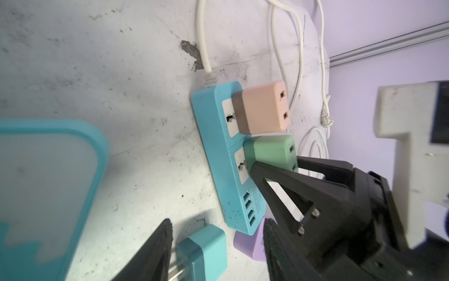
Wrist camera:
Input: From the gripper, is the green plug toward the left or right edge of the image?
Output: right
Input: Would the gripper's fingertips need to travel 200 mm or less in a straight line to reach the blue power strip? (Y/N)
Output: Y
